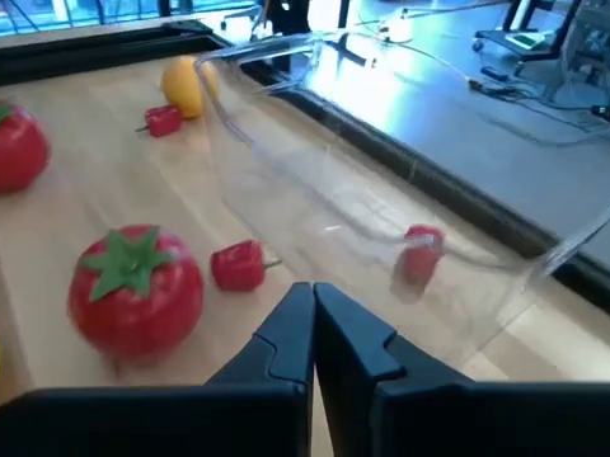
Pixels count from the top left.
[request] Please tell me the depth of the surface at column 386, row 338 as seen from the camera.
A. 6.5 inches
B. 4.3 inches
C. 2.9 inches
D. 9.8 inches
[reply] C
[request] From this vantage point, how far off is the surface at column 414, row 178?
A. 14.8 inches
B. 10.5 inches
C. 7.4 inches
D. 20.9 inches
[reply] A
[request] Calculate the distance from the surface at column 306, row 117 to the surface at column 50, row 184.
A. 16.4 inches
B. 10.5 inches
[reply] B
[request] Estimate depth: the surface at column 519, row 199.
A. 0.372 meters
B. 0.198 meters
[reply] A
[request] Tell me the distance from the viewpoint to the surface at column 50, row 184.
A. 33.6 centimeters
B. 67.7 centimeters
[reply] A
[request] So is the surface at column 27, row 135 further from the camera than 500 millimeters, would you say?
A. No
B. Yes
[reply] A
